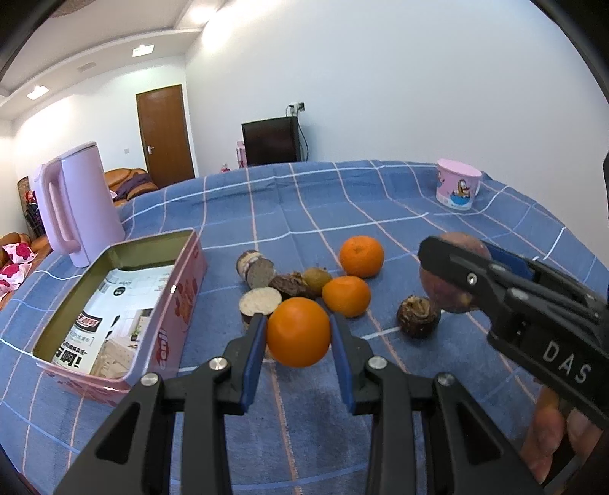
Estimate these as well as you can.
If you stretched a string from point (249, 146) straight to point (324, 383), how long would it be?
Approximately 7.2 ft.
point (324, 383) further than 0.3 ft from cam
Yes.
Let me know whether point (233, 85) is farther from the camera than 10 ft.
No.
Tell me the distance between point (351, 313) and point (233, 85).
Approximately 9.2 ft.
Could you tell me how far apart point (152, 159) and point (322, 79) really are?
Approximately 11.3 ft.
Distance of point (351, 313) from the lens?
Approximately 0.6 ft.
